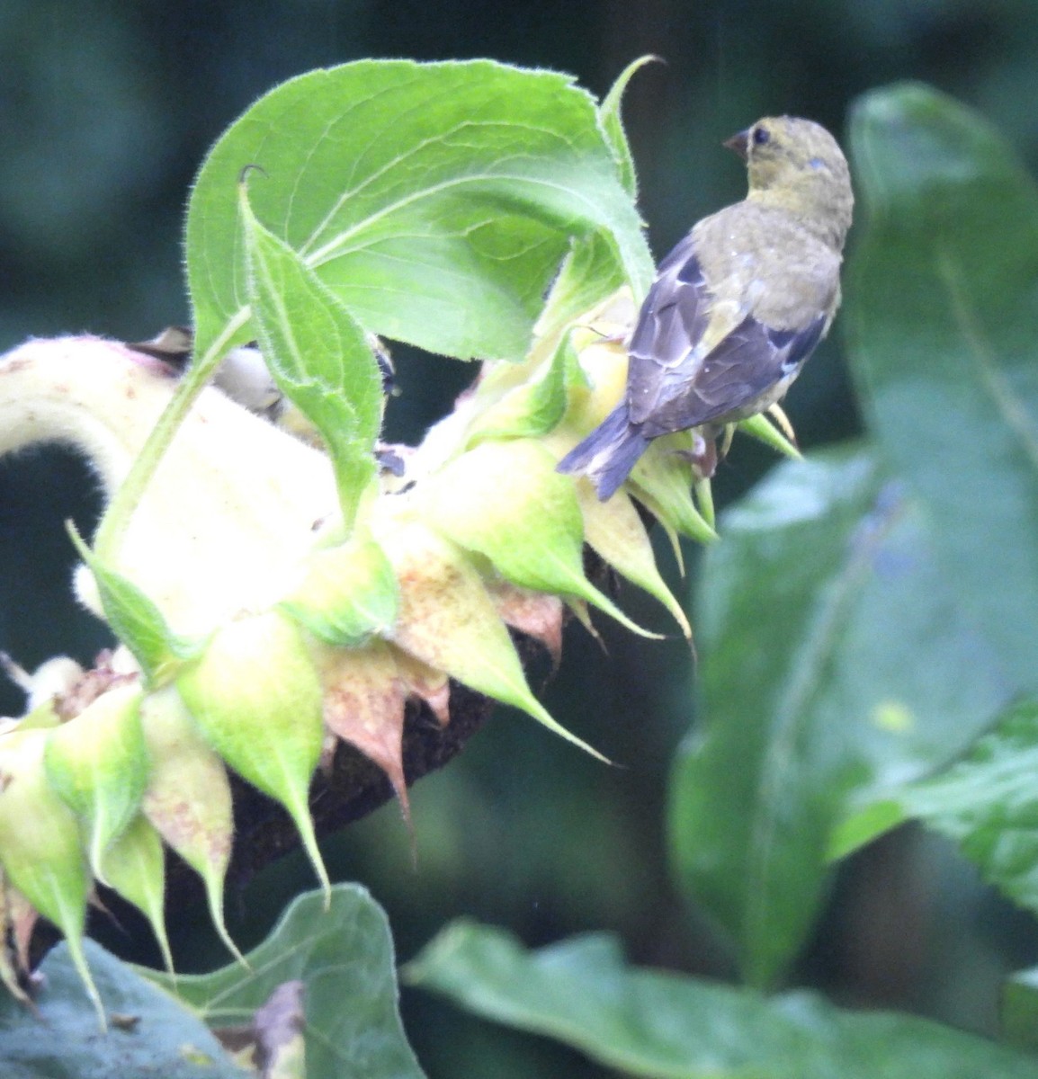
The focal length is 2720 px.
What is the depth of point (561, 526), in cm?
55.5
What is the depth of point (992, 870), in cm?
54.0
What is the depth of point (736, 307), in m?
0.785
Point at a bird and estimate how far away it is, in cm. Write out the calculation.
Location: (731, 303)
Endpoints: (605, 497), (836, 141)
Size in the image = √((836 − 605)² + (497 − 141)²) = 424 px
Actual size ≈ 12.0 cm
Distance = focal length × actual size ÷ size in the image = 2720 × 12.0 ÷ 424 = 77.0 cm
